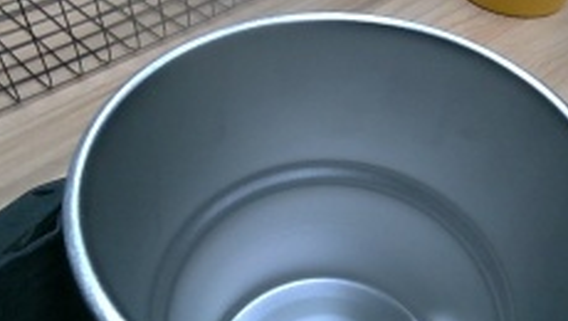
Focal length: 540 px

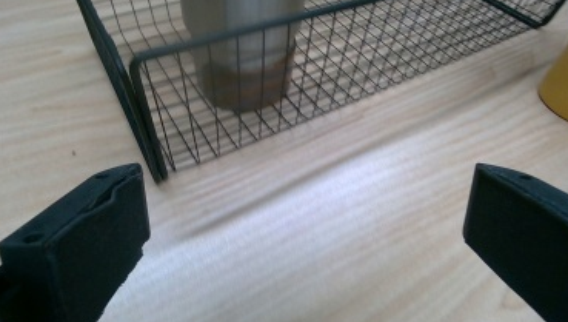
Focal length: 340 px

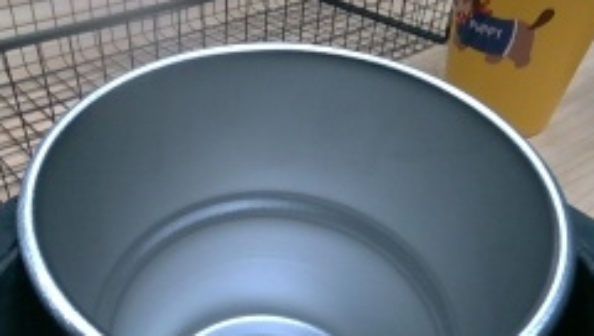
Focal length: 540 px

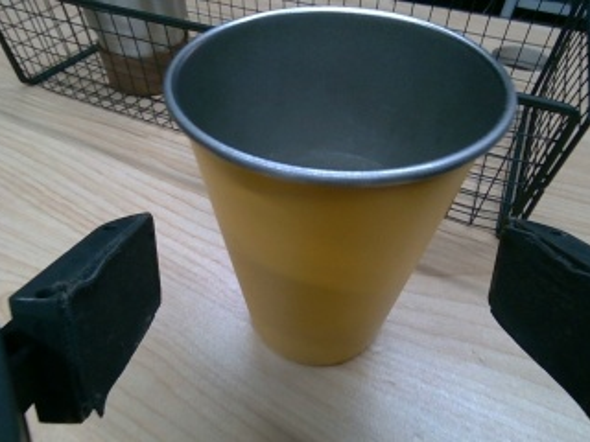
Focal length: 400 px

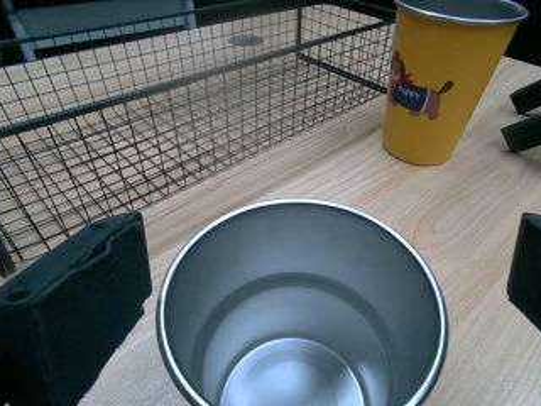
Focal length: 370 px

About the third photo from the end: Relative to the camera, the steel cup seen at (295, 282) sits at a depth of 5.1 in.
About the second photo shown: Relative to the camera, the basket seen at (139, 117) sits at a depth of 5.4 in.
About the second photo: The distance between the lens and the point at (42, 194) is 6.7 in.
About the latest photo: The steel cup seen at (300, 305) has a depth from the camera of 6.4 in.
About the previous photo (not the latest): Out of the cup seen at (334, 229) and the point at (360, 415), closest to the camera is the cup seen at (334, 229).
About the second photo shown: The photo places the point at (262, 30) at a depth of 5.4 in.
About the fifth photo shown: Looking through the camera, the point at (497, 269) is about 8.3 in away.
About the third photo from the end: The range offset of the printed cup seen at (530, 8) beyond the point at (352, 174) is 6.3 in.
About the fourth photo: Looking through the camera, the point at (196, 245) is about 8.2 in away.
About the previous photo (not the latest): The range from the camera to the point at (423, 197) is 3.3 in.
